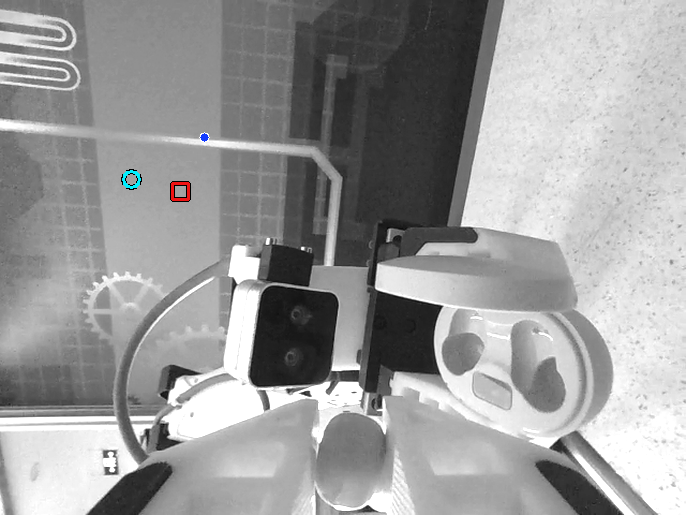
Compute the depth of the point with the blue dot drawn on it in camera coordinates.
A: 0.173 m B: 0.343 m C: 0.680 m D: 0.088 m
C: 0.680 m
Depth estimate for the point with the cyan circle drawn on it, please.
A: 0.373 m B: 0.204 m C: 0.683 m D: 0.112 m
C: 0.683 m
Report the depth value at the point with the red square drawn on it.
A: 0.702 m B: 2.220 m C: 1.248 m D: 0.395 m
A: 0.702 m
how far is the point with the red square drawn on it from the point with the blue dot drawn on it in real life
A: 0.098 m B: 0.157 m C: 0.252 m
A: 0.098 m
